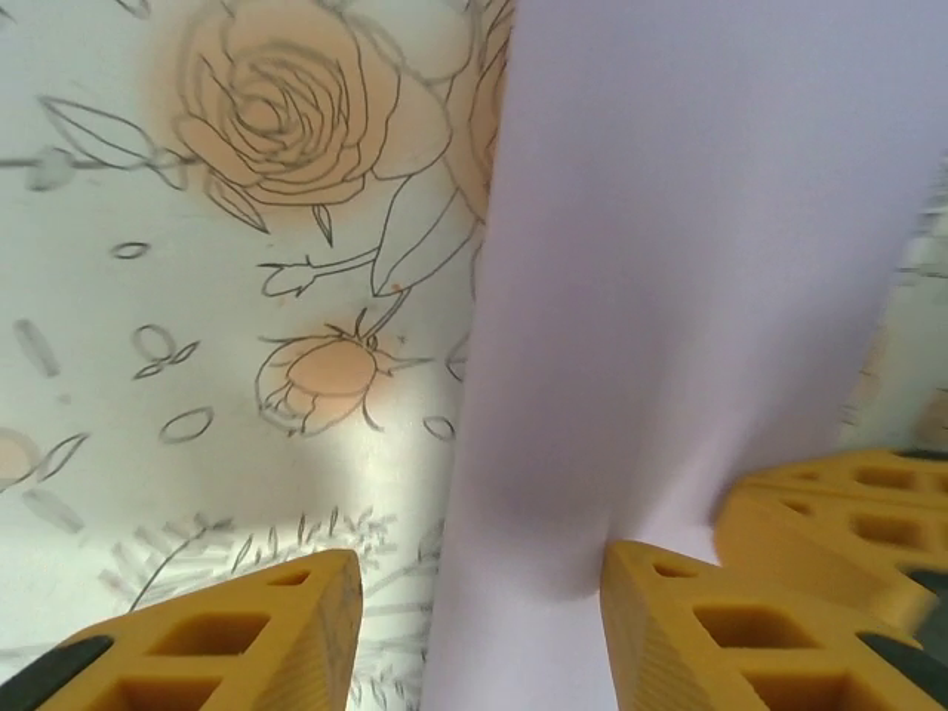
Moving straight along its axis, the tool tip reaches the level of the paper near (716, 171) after 1.0 inches.
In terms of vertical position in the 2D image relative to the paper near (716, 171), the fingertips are further down.
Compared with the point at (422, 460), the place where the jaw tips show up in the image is lower.
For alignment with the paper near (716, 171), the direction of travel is right.
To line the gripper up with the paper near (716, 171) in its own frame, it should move 1.5 inches to the right and 2.3 inches up.
